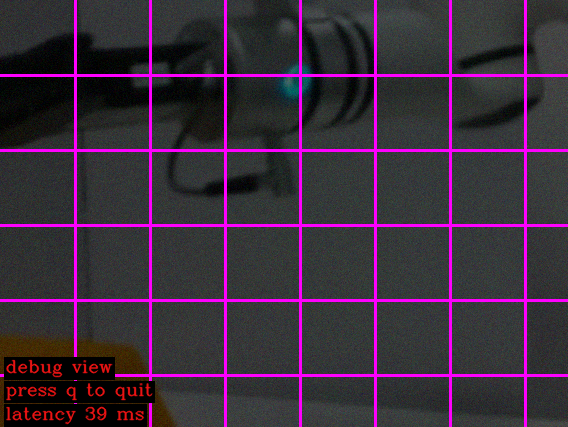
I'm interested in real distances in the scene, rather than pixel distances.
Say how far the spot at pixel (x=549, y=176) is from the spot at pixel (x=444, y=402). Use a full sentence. A string stretched from the spot at pixel (x=549, y=176) to the spot at pixel (x=444, y=402) would measure 179.9cm.
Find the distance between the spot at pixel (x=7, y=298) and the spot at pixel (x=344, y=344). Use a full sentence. The actual distance between the spot at pixel (x=7, y=298) and the spot at pixel (x=344, y=344) is close to 30.5cm.
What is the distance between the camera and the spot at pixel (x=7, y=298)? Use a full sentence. The z-distance from the camera to the spot at pixel (x=7, y=298) is 80.4cm.
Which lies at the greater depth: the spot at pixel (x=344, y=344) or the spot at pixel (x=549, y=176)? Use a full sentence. Of the spot at pixel (x=344, y=344) and the spot at pixel (x=549, y=176), the more remote from the camera is the spot at pixel (x=549, y=176).
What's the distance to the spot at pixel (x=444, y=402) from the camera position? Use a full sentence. The estimated depth of the spot at pixel (x=444, y=402) from the camera is 88.0cm.
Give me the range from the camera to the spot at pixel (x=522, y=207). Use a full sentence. The estimated depth of the spot at pixel (x=522, y=207) from the camera is 86.1cm.
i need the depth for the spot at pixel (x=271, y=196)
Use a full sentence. The z-distance from the camera to the spot at pixel (x=271, y=196) is 90.1cm.
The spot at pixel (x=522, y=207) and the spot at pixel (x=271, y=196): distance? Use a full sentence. The straight-line distance between the spot at pixel (x=522, y=207) and the spot at pixel (x=271, y=196) is 21.9cm.
